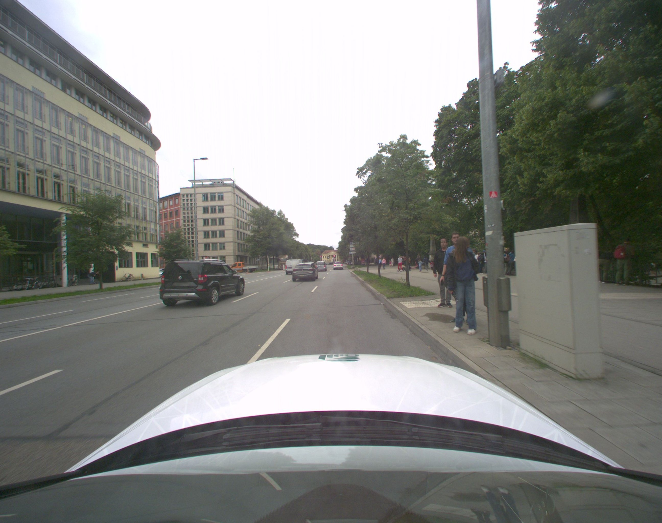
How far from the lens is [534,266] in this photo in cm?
1383

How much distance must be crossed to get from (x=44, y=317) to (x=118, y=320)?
3506mm

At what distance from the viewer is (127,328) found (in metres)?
5.90

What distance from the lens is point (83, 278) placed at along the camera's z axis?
88.6ft

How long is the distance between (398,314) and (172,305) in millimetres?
7887

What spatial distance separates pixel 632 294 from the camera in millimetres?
7179

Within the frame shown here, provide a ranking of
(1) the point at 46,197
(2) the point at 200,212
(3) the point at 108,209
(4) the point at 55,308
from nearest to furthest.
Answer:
(4) the point at 55,308 < (3) the point at 108,209 < (1) the point at 46,197 < (2) the point at 200,212

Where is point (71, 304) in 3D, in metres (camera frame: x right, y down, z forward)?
(-11.80, 1.97, 11.05)

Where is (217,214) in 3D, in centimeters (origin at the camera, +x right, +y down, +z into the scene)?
(-2889, -1103, 6075)

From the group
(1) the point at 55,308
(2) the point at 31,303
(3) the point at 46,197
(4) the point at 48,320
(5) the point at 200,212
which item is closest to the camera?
(4) the point at 48,320

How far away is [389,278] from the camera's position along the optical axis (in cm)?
1567

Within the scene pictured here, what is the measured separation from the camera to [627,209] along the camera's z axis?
474 inches

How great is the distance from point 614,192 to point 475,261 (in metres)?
17.6

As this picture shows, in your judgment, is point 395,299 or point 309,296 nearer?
point 395,299

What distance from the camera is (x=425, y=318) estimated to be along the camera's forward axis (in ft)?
18.2

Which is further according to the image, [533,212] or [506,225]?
[506,225]

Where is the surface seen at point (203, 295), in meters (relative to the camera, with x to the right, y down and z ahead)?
(-4.45, 1.19, 8.32)

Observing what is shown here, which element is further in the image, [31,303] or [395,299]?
[31,303]

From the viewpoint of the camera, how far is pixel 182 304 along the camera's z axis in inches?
363

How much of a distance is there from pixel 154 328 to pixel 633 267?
16.5 meters

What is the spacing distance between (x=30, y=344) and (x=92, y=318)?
2.33 metres

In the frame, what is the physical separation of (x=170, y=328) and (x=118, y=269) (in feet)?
102

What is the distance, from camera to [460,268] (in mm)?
4451
